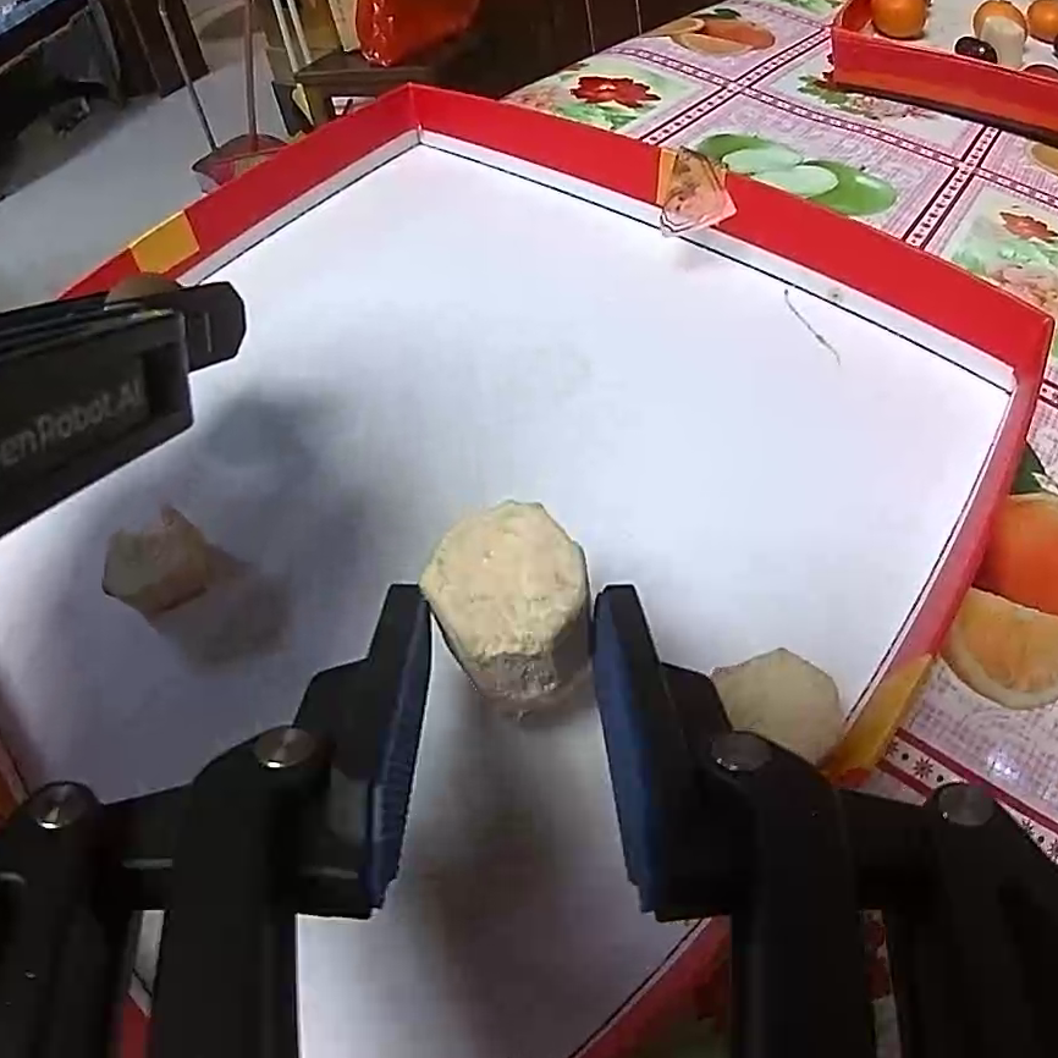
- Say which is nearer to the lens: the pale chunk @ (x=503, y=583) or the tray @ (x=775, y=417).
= pale chunk
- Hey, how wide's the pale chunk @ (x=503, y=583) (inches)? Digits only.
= 0.9
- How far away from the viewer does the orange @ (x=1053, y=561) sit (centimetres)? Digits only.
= 14.5
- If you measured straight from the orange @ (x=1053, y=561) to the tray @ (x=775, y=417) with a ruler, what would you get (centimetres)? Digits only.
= 8.3
